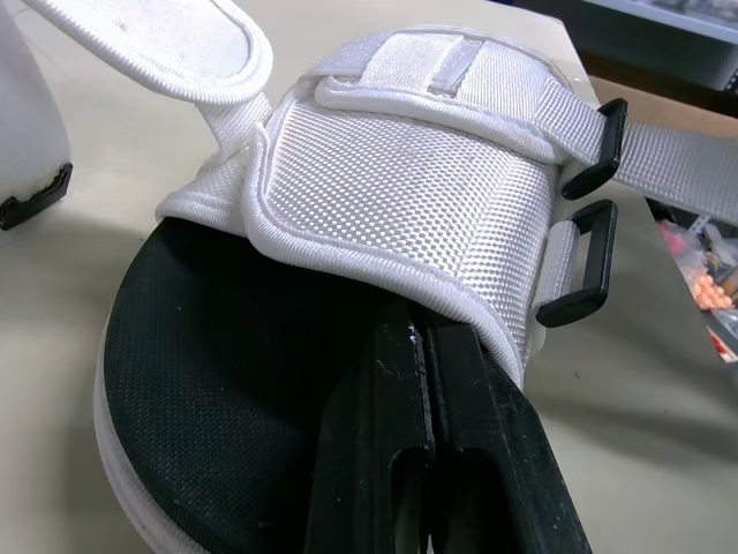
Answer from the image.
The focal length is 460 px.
Q1. Which of the surface at (441, 186) and the surface at (266, 53) is the camera farther from?
A: the surface at (266, 53)
B: the surface at (441, 186)
A1. A

Q2. Which of the surface at (626, 503) and the surface at (60, 141) is the camera farther from?
A: the surface at (60, 141)
B: the surface at (626, 503)
A2. A

Q3. Which of the surface at (484, 275) and the surface at (337, 80) is the camera farther from?
A: the surface at (484, 275)
B: the surface at (337, 80)
A3. B

Q4. What distance is the surface at (190, 66) from the camera at?
A: 0.053 metres
B: 0.098 metres
A4. B

